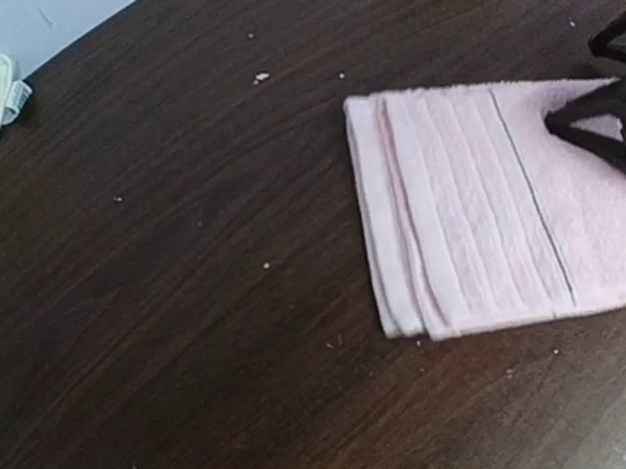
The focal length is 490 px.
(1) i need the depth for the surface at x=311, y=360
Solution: About 238 millimetres.
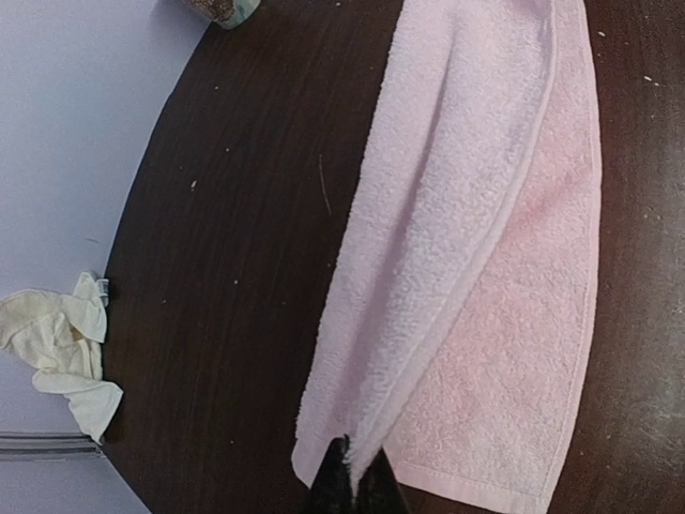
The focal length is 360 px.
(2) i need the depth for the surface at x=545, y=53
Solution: About 193 millimetres.
